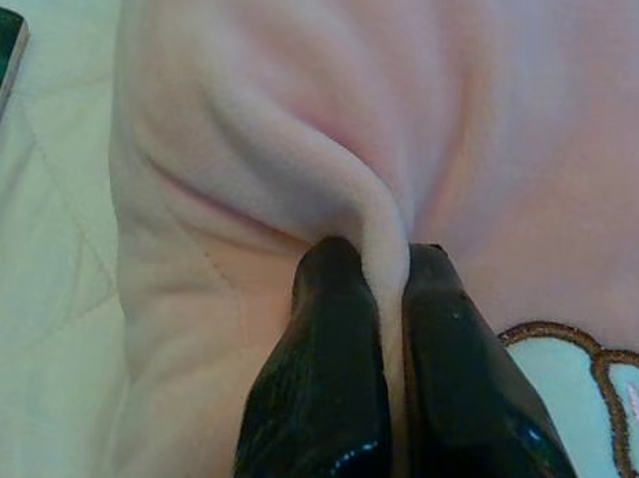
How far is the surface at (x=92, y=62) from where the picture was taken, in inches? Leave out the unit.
9.0
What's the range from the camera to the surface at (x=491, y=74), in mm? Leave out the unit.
104
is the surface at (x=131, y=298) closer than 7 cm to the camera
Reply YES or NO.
NO.
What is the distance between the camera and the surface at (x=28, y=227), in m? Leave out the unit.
0.189
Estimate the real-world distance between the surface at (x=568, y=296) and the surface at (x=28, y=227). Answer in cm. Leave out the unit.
16.8
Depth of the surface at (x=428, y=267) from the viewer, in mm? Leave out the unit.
82
